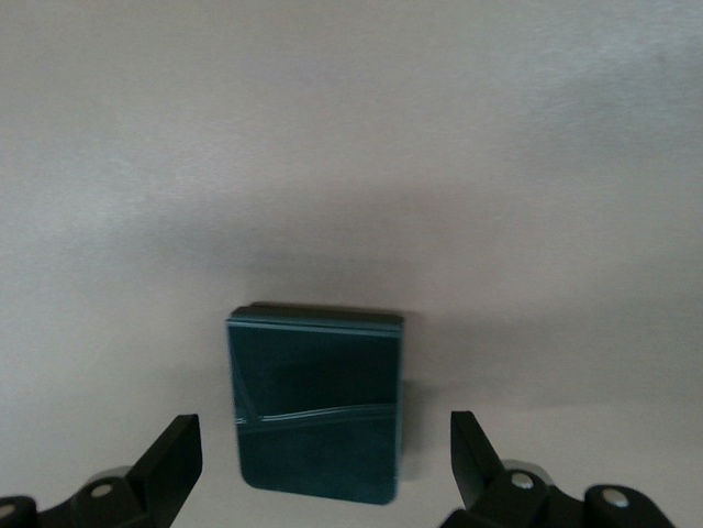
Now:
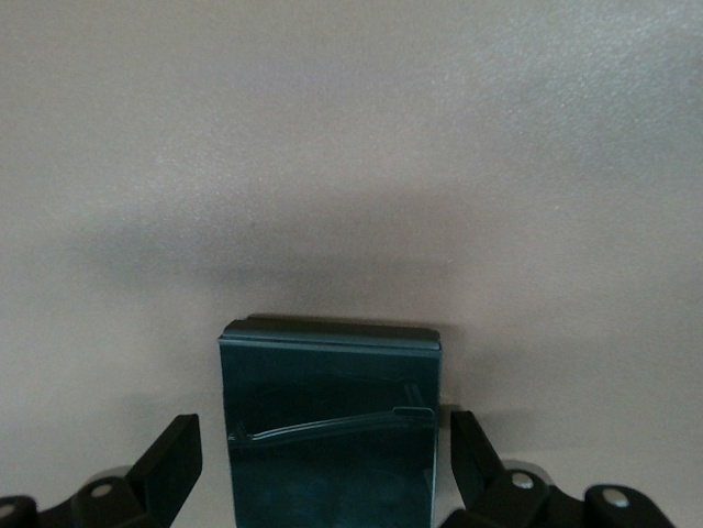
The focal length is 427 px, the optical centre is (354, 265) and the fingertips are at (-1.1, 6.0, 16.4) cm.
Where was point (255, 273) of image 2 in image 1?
[256, 268]
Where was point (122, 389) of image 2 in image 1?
[148, 364]
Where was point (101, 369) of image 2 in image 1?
[131, 346]
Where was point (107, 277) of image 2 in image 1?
[136, 271]
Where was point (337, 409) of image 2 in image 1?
[321, 379]
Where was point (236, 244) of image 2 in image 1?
[241, 245]
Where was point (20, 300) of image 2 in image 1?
[64, 289]
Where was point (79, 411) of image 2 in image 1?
[113, 382]
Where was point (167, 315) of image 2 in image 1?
[185, 302]
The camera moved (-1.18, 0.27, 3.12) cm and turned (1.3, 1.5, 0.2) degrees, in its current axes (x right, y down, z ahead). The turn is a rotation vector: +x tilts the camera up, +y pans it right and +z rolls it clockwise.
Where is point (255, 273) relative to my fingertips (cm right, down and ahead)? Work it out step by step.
Match in image 1: (256, 268)
Lens distortion: small
With the camera's turn undone = (256, 268) rotated by (-1.3, -1.5, -0.2) degrees = (244, 278)
Parallax in x = 244 - 255 = -11 px
Pixels from centre = 244 - 354 = -110 px
Depth = (focal length * move right - pixels from centre * move ahead) / parallax = (427 * (-1.18) - (-110) * 3.12) / (-11) = (-503.86 - (-343.2)) / (-11) = -160.66 / (-11) = 14.6 cm
Right of the camera = (x - centre x) * depth / focal length = (255 - 354) * 14.6 / 427 = -3.4 cm
Down from the camera = (y - centre y) * depth / focal length = (273 - 265) * 14.6 / 427 = 0.3 cm
Offset = (right, down, depth) - fingertips = (-3.4, 0.3, 14.6) - (-1.1, 6.0, 16.4) = (-2.3, -5.7, -1.8) cm
Between the fingers? no
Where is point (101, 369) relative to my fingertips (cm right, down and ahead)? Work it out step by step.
Match in image 1: (131, 346)
Lens distortion: small
With the camera's turn undone = (131, 346) rotated by (-1.3, -1.5, -0.2) degrees = (116, 358)
Parallax in x = 116 - 101 = 15 px
Pixels from centre = 116 - 354 = -238 px
Depth = (focal length * move right - pixels from centre * move ahead) / parallax = (427 * (-1.18) - (-238) * 3.12) / 15 = (-503.86 - (-742.56)) / 15 = 238.7 / 15 = 15.9 cm
Right of the camera = (x - centre x) * depth / focal length = (101 - 354) * 15.9 / 427 = -9.4 cm
Down from the camera = (y - centre y) * depth / focal length = (369 - 265) * 15.9 / 427 = 3.9 cm
Offset = (right, down, depth) - fingertips = (-9.4, 3.9, 15.9) - (-1.1, 6.0, 16.4) = (-8.3, -2.1, -0.5) cm
Between the fingers? no
